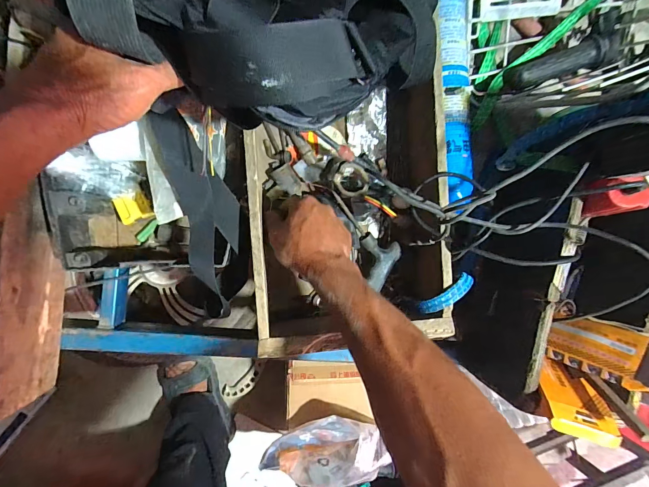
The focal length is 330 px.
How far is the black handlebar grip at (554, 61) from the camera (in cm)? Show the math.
Edge pixels: (503, 78), (618, 44)
Actual size: about 17.4 cm
Size in the image = sqrt((618 - 503)^2 + (78 - 44)^2) = 120 px
Depth = focal length * actual size / size in the image = 330 * 17.4 / 120 = 47.8 cm
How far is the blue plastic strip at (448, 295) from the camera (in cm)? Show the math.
Edge pixels: (420, 313), (473, 278)
Actual size: about 7.8 cm
Size in the image = sqrt((473 - 420)^2 + (313 - 278)^2) = 64 px
Depth = focal length * actual size / size in the image = 330 * 7.8 / 64 = 40.2 cm
